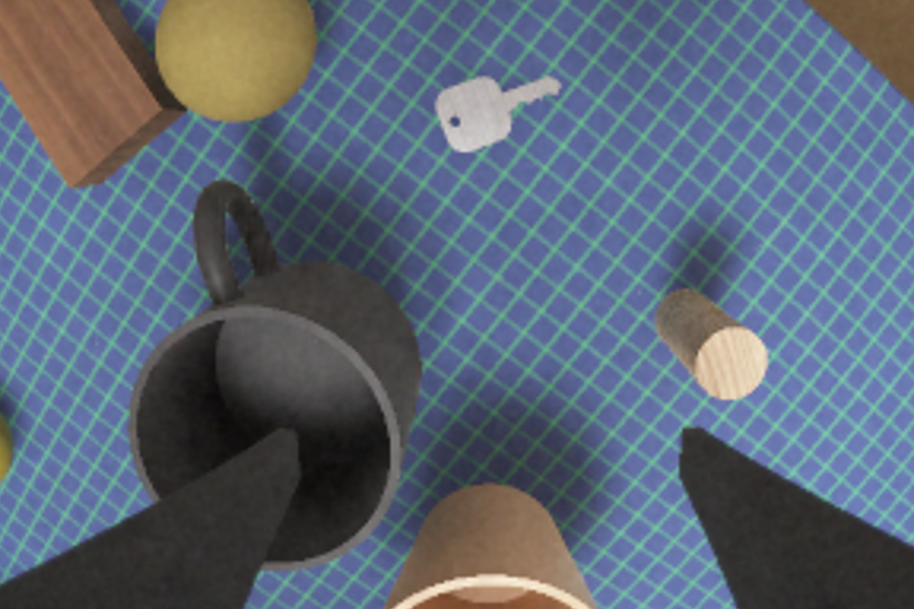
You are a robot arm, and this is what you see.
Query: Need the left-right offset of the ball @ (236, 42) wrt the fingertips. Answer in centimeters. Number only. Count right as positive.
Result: -7.9
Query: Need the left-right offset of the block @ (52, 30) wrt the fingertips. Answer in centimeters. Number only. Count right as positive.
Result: -16.2
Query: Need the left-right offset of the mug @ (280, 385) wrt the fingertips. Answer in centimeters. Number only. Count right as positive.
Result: -8.1
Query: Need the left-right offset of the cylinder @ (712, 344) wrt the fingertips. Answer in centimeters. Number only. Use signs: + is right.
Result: 7.0
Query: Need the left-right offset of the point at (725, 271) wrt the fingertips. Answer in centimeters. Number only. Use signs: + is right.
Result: 9.2
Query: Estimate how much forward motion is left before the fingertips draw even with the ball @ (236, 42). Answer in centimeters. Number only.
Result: 10.7
